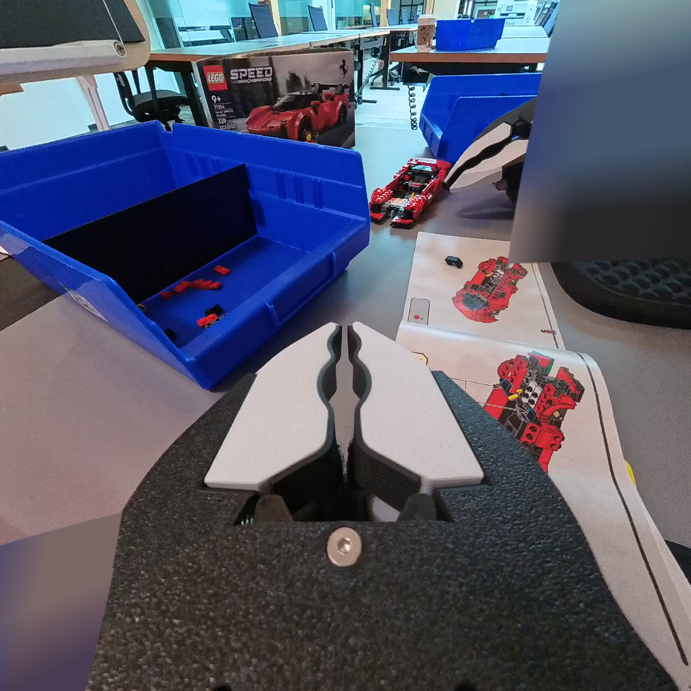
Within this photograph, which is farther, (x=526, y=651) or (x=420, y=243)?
(x=420, y=243)

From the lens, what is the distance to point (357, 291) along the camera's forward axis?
28.0 cm

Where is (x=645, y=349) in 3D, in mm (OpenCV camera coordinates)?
(230, 3, 222)

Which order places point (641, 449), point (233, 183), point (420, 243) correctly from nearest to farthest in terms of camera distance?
point (641, 449)
point (233, 183)
point (420, 243)

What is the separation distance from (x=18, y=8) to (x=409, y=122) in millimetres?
4048

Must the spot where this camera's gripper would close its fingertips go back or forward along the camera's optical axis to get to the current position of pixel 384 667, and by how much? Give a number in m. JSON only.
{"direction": "back", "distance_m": 0.106}

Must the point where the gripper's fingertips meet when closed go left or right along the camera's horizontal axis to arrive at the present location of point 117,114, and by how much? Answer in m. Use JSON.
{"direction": "left", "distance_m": 2.883}

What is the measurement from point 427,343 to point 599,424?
10.3 cm

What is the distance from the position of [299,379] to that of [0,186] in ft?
1.215

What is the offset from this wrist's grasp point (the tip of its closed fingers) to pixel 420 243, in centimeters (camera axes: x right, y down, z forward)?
(8.8, -10.9, 19.2)

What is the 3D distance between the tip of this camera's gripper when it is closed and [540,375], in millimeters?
128

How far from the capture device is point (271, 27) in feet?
10.077

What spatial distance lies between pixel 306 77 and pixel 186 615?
688mm

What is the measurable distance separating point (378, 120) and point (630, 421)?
444.7 centimetres

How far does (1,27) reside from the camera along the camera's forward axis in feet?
0.860

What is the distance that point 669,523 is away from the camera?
14.5 cm

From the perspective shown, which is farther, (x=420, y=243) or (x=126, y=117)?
(x=126, y=117)

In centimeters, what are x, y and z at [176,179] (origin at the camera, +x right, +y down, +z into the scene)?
(-21.7, -21.4, 37.3)

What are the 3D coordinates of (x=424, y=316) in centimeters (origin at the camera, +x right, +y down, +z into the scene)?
(6.9, -2.5, 25.2)

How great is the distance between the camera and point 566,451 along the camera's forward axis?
5.99 inches

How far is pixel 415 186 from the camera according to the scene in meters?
0.412

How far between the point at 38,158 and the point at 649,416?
53.6 centimetres

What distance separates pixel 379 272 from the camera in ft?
0.989

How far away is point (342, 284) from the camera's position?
28.9cm

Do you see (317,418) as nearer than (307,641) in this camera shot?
No

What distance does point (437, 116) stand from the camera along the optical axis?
1.913ft

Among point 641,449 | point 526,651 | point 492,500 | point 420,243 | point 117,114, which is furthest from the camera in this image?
point 117,114
